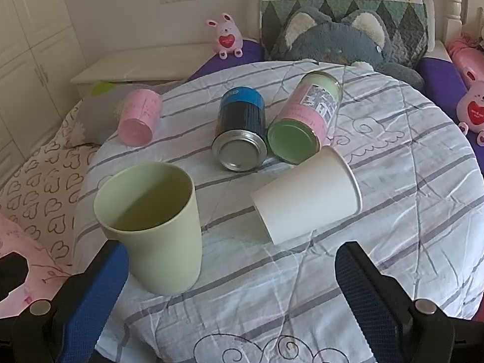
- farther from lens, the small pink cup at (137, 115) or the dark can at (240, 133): small pink cup
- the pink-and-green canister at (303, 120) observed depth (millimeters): 338
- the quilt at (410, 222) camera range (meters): 0.271
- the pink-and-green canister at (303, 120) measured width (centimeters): 6.5
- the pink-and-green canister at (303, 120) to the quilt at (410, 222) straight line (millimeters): 163
